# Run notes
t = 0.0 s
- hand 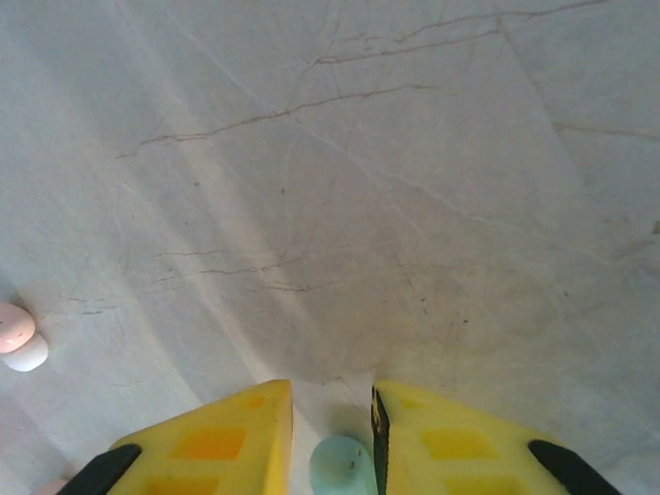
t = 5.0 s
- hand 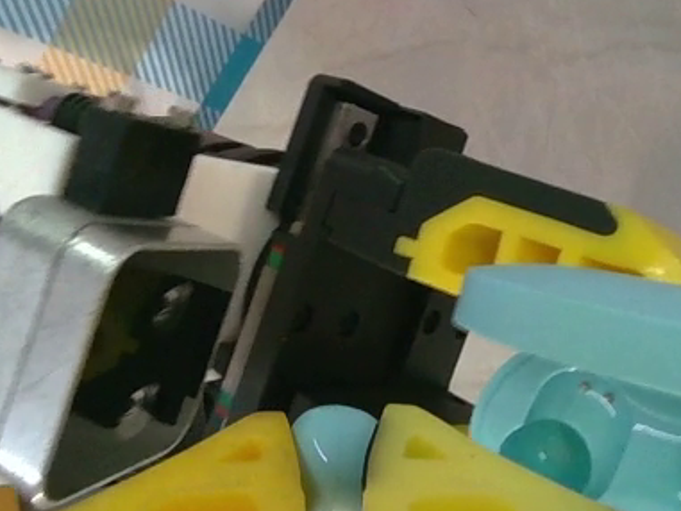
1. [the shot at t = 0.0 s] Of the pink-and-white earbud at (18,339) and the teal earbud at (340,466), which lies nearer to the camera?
the teal earbud
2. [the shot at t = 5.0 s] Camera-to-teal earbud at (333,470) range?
8.7 centimetres
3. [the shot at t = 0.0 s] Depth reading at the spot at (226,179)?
8.6 centimetres
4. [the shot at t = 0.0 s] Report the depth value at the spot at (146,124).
8.9 centimetres
